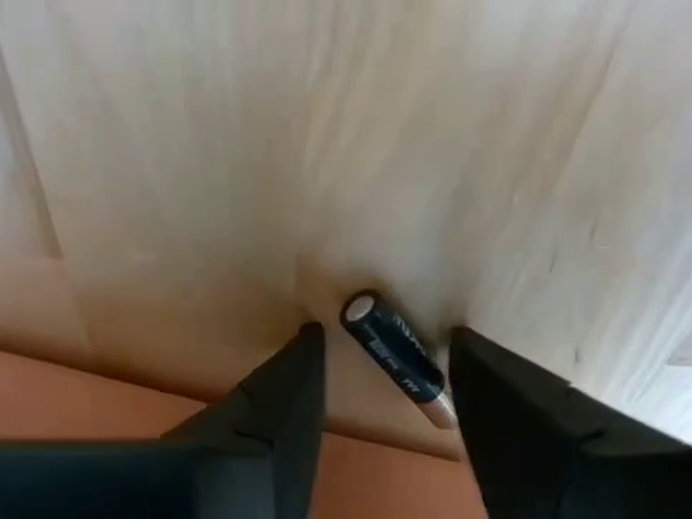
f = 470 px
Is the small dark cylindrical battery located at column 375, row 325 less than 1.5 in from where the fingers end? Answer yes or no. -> Yes.
